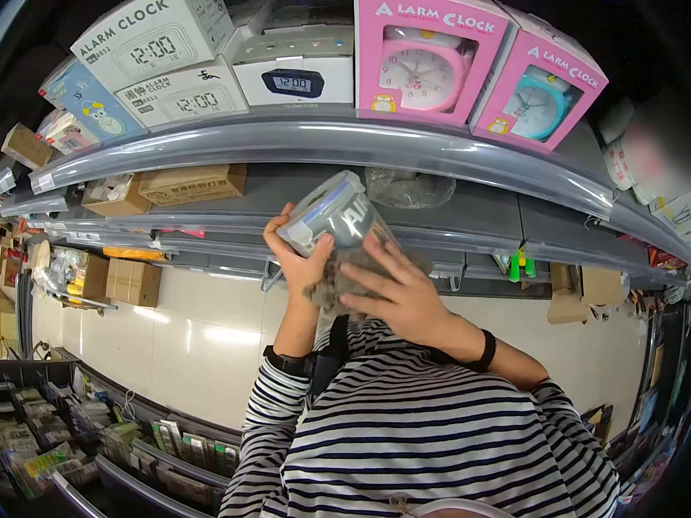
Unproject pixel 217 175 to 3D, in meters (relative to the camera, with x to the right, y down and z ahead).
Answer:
(-0.254, -0.169, 0.470)

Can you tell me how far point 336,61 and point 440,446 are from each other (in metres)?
0.34

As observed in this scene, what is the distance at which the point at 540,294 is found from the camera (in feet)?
3.85

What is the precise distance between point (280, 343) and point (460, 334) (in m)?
0.24

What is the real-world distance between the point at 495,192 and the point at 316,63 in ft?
1.63

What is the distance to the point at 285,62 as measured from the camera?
0.18 meters

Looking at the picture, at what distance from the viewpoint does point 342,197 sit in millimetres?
307

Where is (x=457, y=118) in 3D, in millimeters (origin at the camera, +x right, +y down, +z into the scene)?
(116, -140, 223)

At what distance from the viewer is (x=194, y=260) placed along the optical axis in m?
1.26

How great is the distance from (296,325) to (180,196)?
1.409 feet

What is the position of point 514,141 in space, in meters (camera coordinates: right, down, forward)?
(0.189, -0.127, 0.227)

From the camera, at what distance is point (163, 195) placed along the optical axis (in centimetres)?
49.6

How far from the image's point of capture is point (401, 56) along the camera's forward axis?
7.03 inches

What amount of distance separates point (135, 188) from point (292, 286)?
49.4cm

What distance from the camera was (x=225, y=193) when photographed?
529mm

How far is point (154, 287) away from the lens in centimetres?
123.8

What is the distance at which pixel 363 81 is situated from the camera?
0.633 ft
